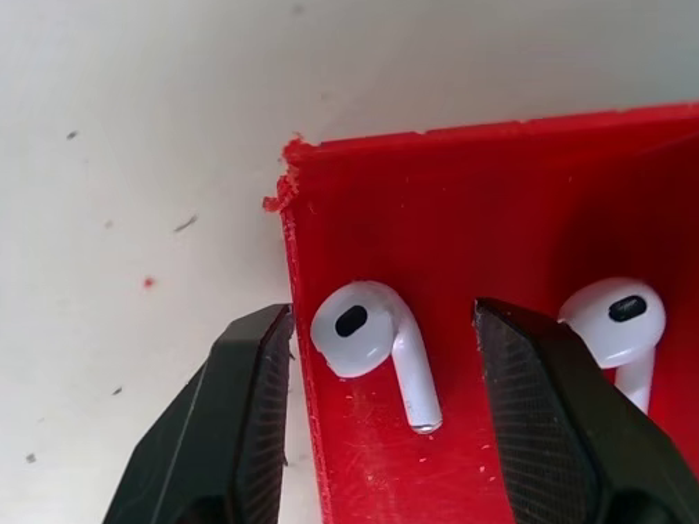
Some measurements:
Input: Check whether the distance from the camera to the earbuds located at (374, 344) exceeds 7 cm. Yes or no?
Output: Yes.
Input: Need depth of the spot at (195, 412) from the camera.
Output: 6.7 cm.
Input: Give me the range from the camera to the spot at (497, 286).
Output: 10.9 cm.
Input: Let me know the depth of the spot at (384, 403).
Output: 11.1 cm.
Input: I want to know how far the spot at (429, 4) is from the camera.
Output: 11.1 cm.
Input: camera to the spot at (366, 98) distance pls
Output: 11.0 cm.
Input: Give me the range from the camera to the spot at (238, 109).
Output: 11.2 cm.
